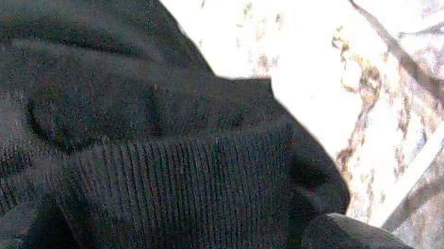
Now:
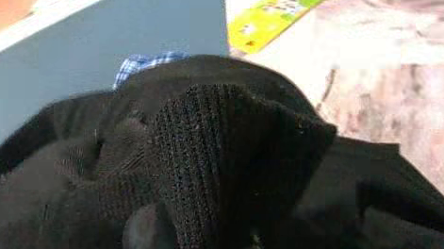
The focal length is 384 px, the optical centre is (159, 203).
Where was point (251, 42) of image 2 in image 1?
out of view
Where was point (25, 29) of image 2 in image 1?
out of view
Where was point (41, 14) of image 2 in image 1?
out of view
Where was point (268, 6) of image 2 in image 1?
out of view
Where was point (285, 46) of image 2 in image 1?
out of view
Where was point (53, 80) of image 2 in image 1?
out of view
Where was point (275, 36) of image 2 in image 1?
out of view
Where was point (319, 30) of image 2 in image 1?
out of view
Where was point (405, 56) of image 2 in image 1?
out of view
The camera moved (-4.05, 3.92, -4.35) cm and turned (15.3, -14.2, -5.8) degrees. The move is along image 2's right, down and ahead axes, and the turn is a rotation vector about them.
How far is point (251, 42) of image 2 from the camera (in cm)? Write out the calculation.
In image 1: out of view, so can't triangulate
Depth by eye ≈ 112.9 cm
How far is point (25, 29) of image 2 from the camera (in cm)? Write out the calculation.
In image 1: out of view, so can't triangulate
Depth by eye ≈ 27.1 cm
